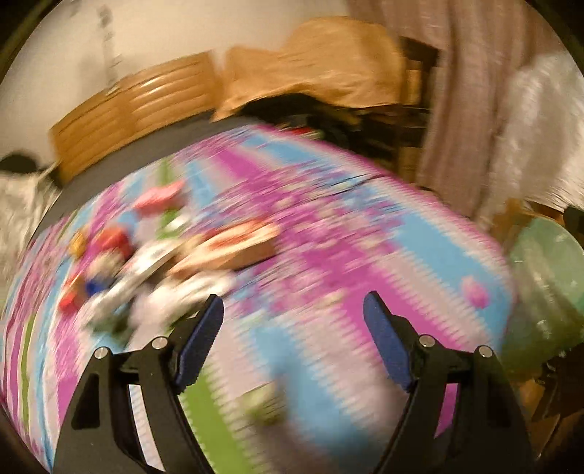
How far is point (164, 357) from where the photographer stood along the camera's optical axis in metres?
0.063

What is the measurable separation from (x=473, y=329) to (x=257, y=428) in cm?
23.2

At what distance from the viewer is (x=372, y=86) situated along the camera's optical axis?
1077 mm

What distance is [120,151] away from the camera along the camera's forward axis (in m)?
1.142

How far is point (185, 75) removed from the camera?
3.952 feet

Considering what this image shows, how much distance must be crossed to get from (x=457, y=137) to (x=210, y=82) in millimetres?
1749

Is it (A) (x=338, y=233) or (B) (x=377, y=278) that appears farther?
(A) (x=338, y=233)

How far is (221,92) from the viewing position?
1.241m

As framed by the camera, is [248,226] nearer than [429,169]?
Yes

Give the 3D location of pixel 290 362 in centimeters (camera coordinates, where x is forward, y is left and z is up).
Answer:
(18.1, 0.3, -11.0)

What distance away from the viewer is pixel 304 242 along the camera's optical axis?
11.56 inches

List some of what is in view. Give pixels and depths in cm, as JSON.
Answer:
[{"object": "wooden headboard", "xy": [135, 106], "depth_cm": 113.1}]

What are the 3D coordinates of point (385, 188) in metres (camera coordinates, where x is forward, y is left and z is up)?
(0.363, -0.160, 0.093)

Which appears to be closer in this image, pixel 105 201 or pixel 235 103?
pixel 105 201

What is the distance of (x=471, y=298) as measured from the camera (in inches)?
7.53

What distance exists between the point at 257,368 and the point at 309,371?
0.047m

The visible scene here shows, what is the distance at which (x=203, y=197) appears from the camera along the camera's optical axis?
43.8 centimetres

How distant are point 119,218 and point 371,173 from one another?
0.611 metres
